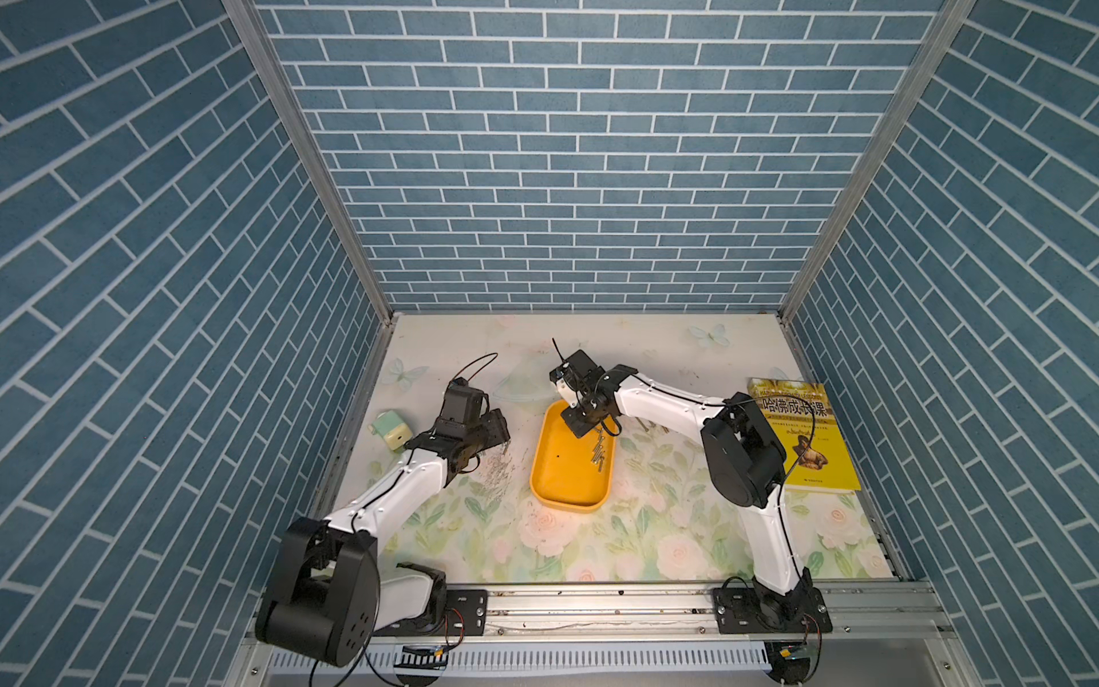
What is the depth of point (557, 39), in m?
0.749
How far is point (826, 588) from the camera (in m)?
0.792
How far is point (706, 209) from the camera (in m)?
1.010
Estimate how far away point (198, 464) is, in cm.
63.2
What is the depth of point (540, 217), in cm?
102.8
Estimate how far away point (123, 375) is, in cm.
52.5
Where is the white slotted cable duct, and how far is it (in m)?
(740, 655), 0.716 m
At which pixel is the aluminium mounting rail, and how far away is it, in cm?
(859, 610), 77.0 cm
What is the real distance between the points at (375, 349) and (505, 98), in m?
0.755
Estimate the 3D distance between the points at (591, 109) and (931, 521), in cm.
101.7
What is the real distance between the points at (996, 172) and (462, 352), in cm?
110.7
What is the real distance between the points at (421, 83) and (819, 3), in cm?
72.0
